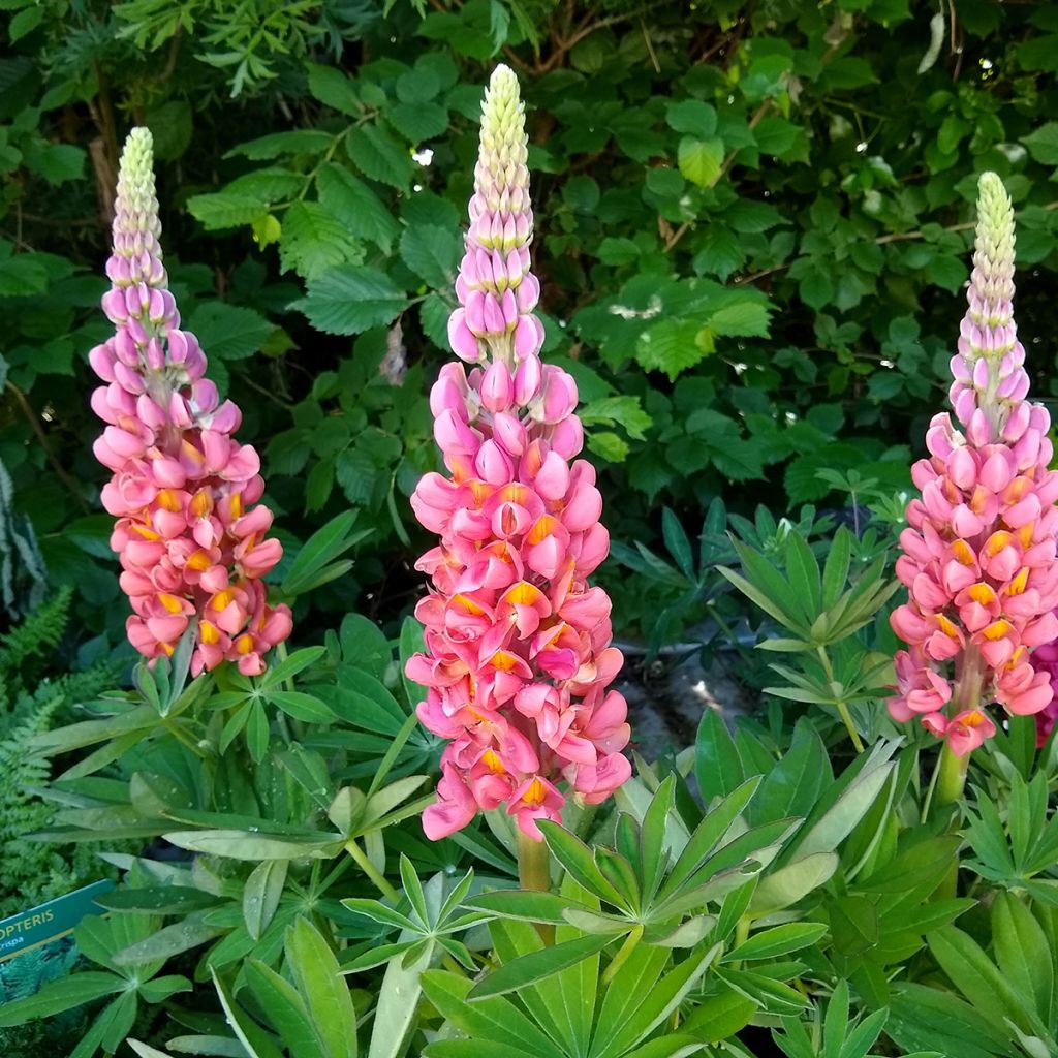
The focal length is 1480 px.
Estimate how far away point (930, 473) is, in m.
0.57
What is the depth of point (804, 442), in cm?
100.3
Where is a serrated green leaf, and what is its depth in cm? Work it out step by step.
Location: (351, 300)
Opposite edges: (290, 306), (404, 297)
Span in the image = √((404 - 290)² + (306 - 297)²) = 114 px
Actual span ≈ 6.2 cm
Depth = focal length × actual span / span in the image = 1480 × 6.2 / 114 = 80.5 cm
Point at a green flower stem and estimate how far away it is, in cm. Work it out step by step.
Location: (945, 801)
Opposite edges: (945, 742), (948, 898)
Span in the image = √((948 - 945)² + (898 - 742)²) = 156 px
Actual span ≈ 6.3 cm
Depth = focal length × actual span / span in the image = 1480 × 6.3 / 156 = 59.8 cm
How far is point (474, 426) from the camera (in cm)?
48.7
